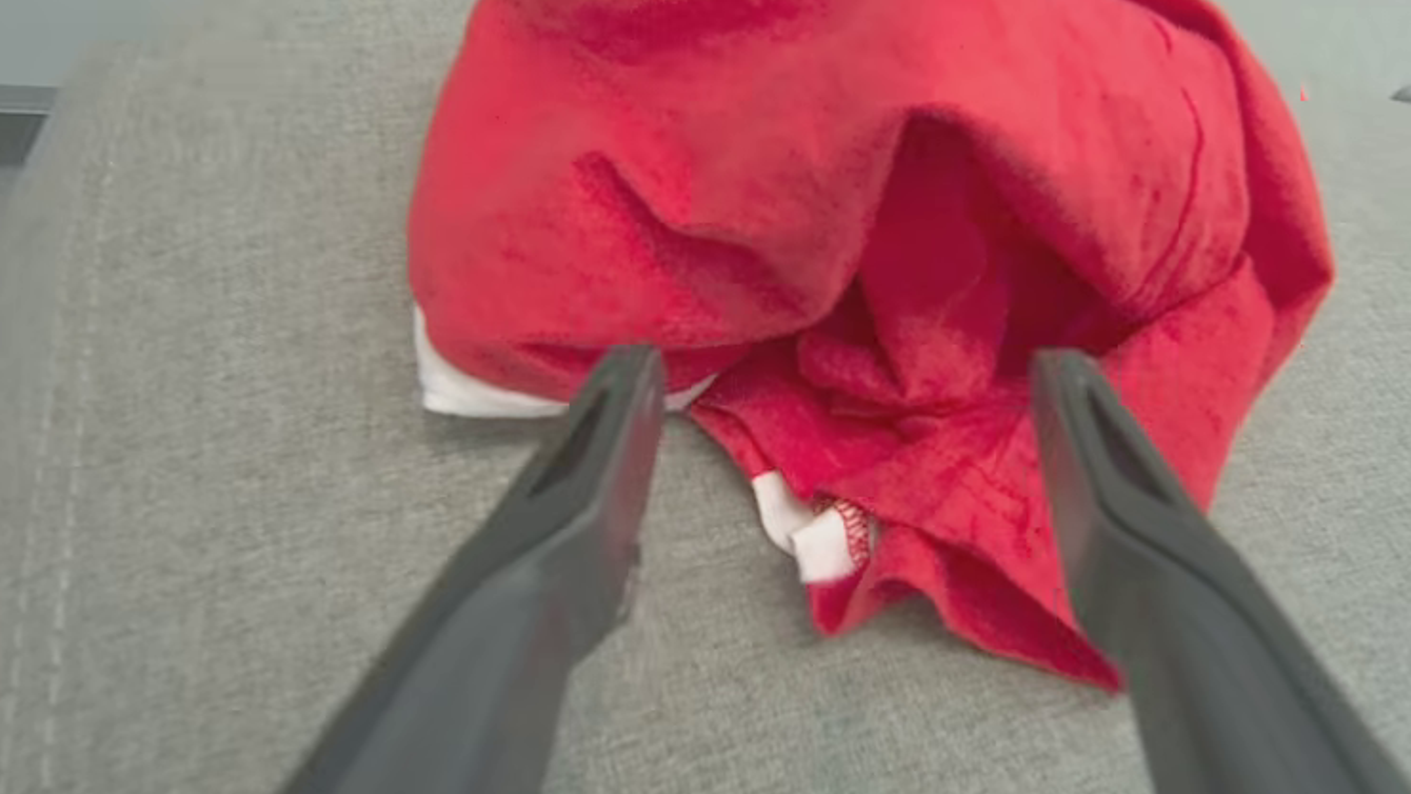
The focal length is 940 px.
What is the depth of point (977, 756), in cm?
16.4
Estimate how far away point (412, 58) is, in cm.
24.9
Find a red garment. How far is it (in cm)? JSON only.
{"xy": [834, 147], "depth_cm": 14.2}
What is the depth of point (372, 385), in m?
0.182
